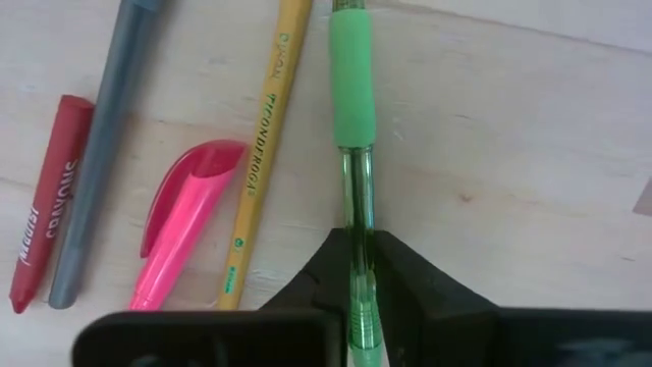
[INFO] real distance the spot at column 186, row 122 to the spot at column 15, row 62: 44mm
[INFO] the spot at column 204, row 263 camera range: 95mm
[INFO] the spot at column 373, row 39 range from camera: 75mm
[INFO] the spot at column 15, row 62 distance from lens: 81mm
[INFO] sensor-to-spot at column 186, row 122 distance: 82mm
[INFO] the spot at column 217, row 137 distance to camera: 82mm
